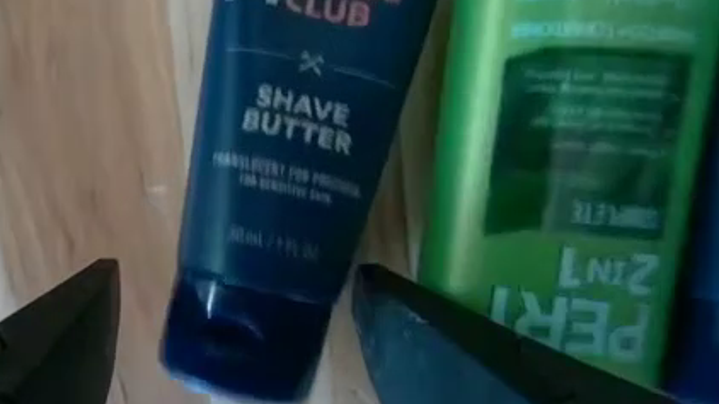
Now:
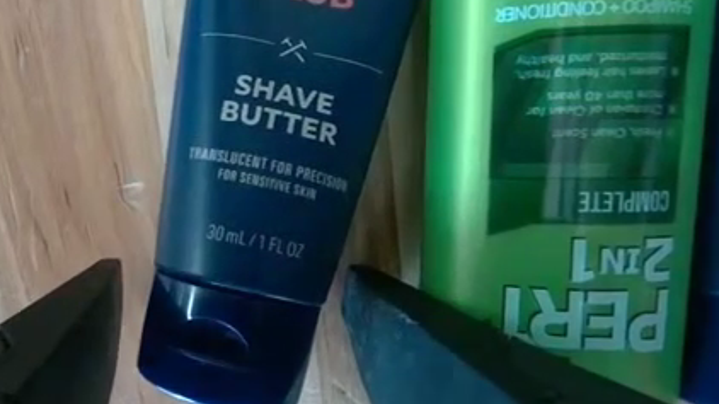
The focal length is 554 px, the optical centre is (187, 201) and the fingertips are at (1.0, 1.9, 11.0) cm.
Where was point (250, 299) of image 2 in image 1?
[267, 297]
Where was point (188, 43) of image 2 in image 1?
[212, 57]
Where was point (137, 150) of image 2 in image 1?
[161, 157]
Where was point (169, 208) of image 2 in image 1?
[192, 211]
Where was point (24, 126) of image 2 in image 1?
[54, 134]
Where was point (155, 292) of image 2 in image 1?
[179, 289]
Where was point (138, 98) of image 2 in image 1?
[164, 107]
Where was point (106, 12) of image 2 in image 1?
[134, 26]
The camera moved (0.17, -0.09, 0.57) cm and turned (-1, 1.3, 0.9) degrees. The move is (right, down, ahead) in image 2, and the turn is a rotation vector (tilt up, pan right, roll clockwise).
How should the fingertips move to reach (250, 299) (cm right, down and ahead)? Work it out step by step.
Match in image 1: (267, 297)
Lens distortion: small, but the parallax is too slight for a reliable depth
Depth ≈ 8.3 cm
Right of the camera = (x - centre x) * depth / focal length = (250 - 187) * 8.3 / 554 = 0.9 cm
Down from the camera = (y - centre y) * depth / focal length = (299 - 201) * 8.3 / 554 = 1.5 cm
From the fingertips = (right, down, depth) - fingertips = (0.9, 1.5, 8.3) - (1.0, 1.9, 11.0) = (-0.1, -0.4, -2.7) cm
Between the fingers? maybe
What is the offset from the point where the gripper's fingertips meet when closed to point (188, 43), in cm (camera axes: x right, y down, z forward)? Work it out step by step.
Match in image 1: (212, 57)
Lens distortion: small
Without the rotation = (212, 57) rotated by (1, -1.3, -0.9) degrees = (197, 46)
Shift in x = 197 - 188 = 9 px, too small to triangulate
Depth ≈ 9.0 cm
Right of the camera = (x - centre x) * depth / focal length = (188 - 187) * 9.0 / 554 = 0.0 cm
Down from the camera = (y - centre y) * depth / focal length = (43 - 201) * 9.0 / 554 = -2.6 cm
From the fingertips = (right, down, depth) - fingertips = (0.0, -2.6, 9.0) - (1.0, 1.9, 11.0) = (-1.0, -4.5, -2.0) cm
Between the fingers? no
